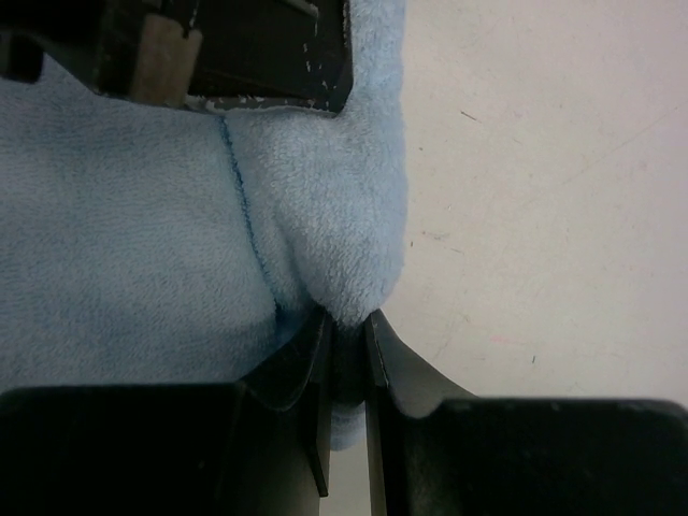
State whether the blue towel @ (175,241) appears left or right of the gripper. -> left
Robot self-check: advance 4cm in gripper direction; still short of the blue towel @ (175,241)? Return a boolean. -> false
